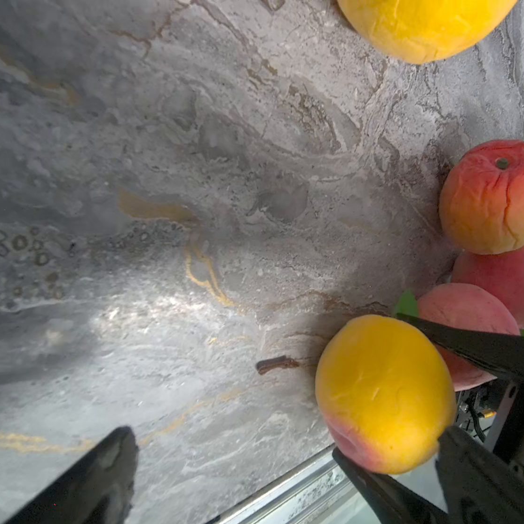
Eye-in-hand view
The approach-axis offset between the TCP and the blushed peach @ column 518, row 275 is 13.9 cm.
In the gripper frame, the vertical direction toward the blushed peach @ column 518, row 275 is down.
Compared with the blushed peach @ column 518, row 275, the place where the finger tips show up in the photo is lower.
